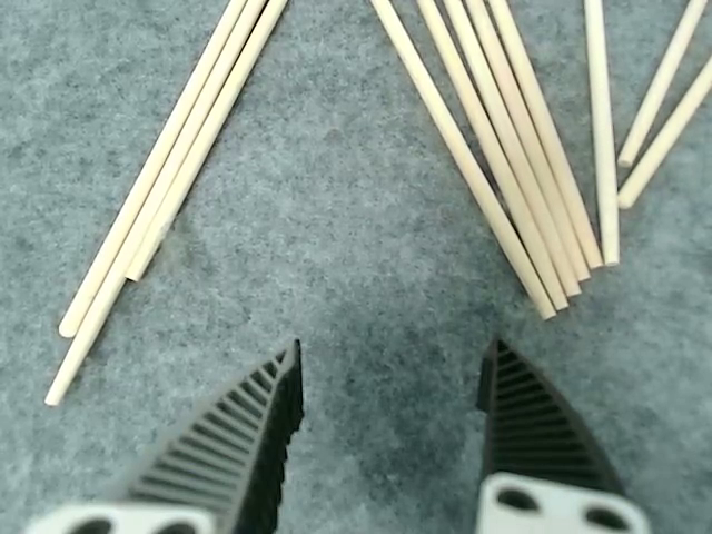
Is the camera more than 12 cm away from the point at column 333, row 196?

yep

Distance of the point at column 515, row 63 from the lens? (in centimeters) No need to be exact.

17

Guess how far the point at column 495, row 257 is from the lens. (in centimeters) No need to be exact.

15

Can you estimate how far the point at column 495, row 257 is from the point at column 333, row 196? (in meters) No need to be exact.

0.05

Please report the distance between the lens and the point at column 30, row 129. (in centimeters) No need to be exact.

17

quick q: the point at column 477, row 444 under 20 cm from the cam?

yep

